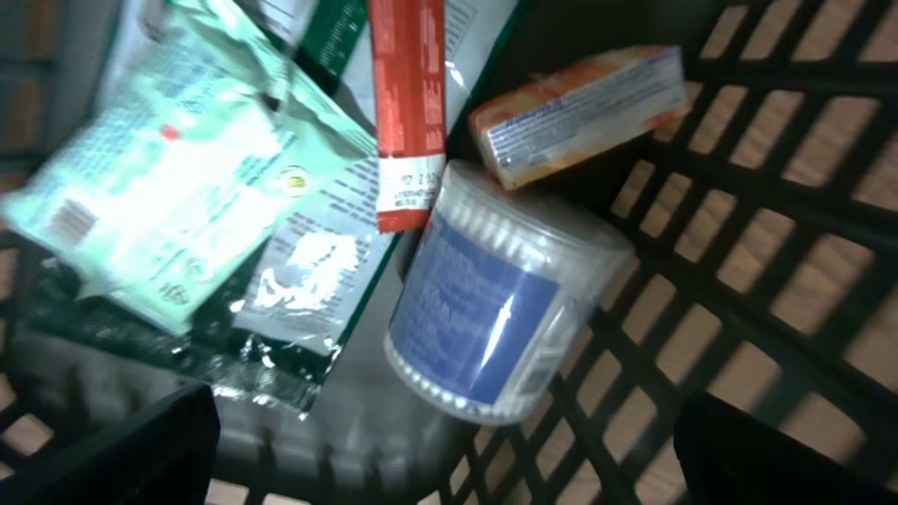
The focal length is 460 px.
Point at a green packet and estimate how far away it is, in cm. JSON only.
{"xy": [219, 138], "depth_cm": 16.7}
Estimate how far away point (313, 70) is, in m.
0.184
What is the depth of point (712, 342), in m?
0.143
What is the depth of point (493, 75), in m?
0.196
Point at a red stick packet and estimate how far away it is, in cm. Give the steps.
Location: (400, 128)
Edges: (378, 116), (444, 113)
Span in the image = √((444 − 378)² + (116 − 113)²) = 66 px
True span ≈ 2.7 cm
Distance = focal length × true span / span in the image = 460 × 2.7 / 66 = 18.8 cm
